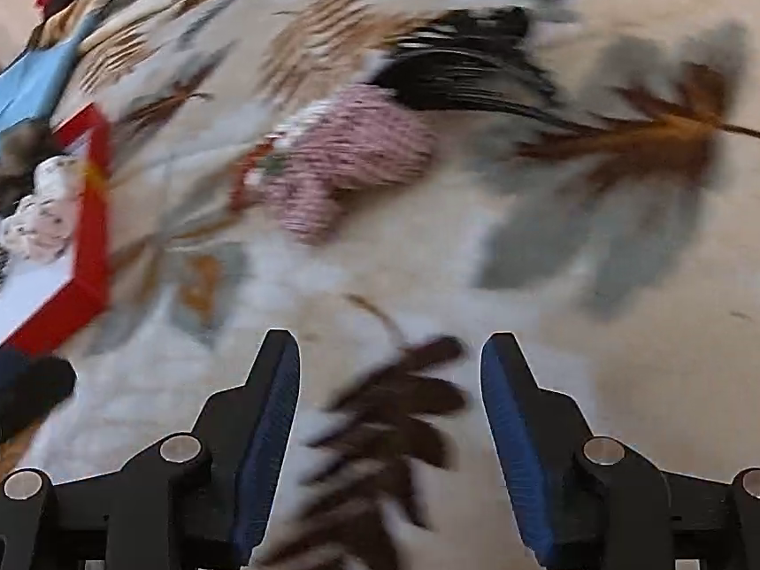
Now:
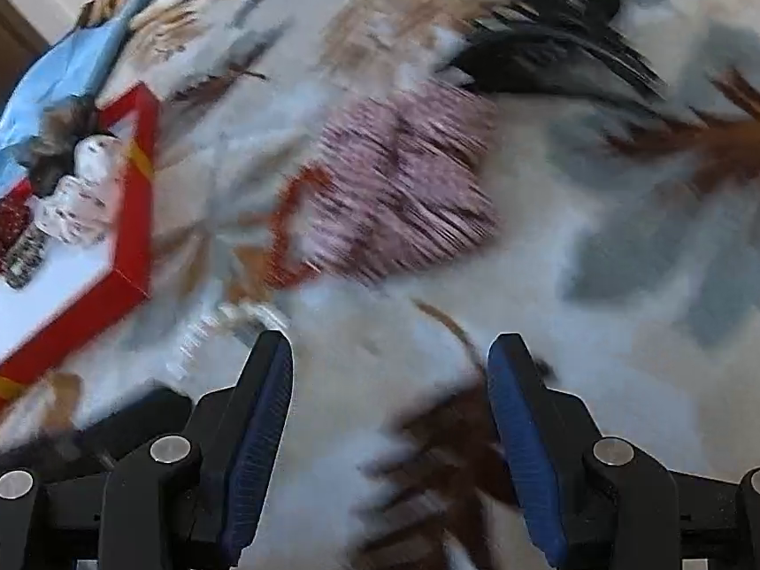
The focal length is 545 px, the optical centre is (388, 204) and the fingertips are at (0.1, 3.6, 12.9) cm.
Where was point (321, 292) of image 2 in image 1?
[265, 292]
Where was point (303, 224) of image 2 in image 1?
[247, 233]
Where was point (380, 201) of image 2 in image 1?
[315, 208]
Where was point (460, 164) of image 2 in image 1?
[385, 172]
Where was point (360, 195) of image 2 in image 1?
[298, 204]
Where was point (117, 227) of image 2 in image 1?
[76, 242]
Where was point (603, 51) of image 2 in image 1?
[513, 67]
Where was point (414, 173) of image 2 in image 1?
[345, 182]
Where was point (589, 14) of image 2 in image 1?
[501, 33]
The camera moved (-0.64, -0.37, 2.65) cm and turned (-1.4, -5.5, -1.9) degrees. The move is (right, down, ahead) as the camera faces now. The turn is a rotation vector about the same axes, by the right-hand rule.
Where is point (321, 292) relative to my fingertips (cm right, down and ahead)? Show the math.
Match in image 1: (265, 292)
Lens distortion: small
Without the rotation = (265, 292) rotated by (1.4, 5.5, 1.9) degrees = (317, 274)
Parallax in y = 274 - 292 = -18 px
Pixels from centre = 274 - 204 = 70 px
Depth = (focal length × move down - pixels from centre × move ahead) / parallax = (545 × (-0.37) - 70 × 2.65) / (-18) = (-201.65 - 185.5) / (-18) = -387.15 / (-18) = 21.5 cm
Right of the camera = (x - centre x) × depth / focal length = (321 - 388) × 21.5 / 545 = -2.6 cm
Down from the camera = (y - centre y) × depth / focal length = (292 - 204) × 21.5 / 545 = 3.5 cm
Offset = (right, down, depth) - fingertips = (-2.6, 3.5, 21.5) - (0.1, 3.6, 12.9) = (-2.7, -0.1, 8.6) cm
Between the fingers? no
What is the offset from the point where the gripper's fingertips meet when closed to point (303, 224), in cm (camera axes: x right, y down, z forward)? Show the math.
Match in image 1: (247, 233)
Lens distortion: small
Without the rotation = (247, 233) rotated by (1.4, 5.5, 1.9) degrees = (301, 215)
Parallax in y = 215 - 224 = -9 px, too small to triangulate
Estimated depth ≈ 26.0 cm
Right of the camera = (x - centre x) × depth / focal length = (303 - 388) × 26.0 / 545 = -4.1 cm
Down from the camera = (y - centre y) × depth / focal length = (224 - 204) × 26.0 / 545 = 1.0 cm
Offset = (right, down, depth) - fingertips = (-4.1, 1.0, 26.0) - (0.1, 3.6, 12.9) = (-4.2, -2.6, 13.1) cm
Between the fingers? no
